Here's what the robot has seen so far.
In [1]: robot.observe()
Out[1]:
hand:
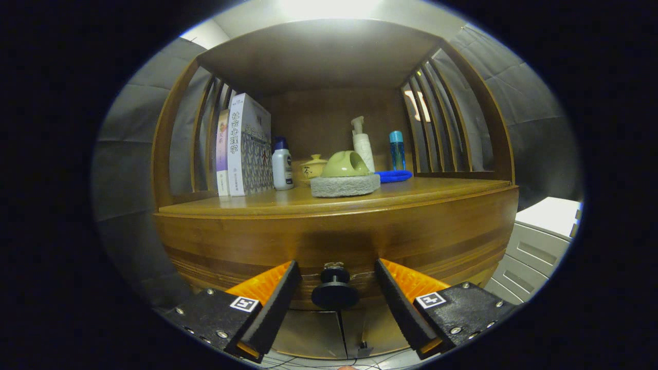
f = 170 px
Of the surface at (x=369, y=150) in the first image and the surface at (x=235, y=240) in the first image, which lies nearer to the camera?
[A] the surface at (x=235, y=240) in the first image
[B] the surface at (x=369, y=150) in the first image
[A]
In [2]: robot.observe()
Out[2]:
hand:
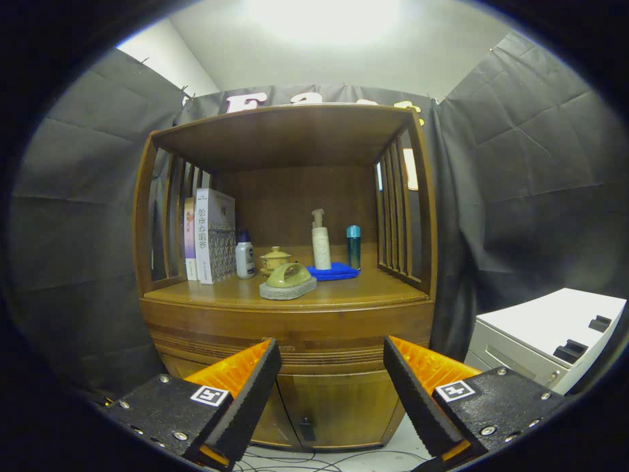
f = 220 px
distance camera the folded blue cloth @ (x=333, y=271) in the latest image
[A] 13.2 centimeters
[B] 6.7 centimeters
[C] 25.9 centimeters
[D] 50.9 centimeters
[D]
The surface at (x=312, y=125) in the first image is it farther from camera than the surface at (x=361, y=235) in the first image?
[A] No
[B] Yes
[B]
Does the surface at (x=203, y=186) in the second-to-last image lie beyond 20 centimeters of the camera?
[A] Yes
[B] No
[A]
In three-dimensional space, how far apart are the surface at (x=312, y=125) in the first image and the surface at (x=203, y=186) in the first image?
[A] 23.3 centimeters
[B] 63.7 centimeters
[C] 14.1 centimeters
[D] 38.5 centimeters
[D]
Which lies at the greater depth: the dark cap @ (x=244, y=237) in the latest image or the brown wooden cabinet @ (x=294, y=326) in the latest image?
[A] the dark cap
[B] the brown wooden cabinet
[A]
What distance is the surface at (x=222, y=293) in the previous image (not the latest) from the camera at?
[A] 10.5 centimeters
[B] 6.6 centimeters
[B]
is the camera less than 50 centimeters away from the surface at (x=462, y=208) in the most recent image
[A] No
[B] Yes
[A]
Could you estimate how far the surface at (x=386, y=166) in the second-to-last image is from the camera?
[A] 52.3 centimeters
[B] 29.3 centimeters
[A]
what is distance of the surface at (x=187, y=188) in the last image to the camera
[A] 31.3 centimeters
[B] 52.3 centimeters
[B]
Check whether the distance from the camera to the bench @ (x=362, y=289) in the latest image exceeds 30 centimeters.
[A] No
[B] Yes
[B]
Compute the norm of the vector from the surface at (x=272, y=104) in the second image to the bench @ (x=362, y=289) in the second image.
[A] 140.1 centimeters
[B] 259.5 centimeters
[A]
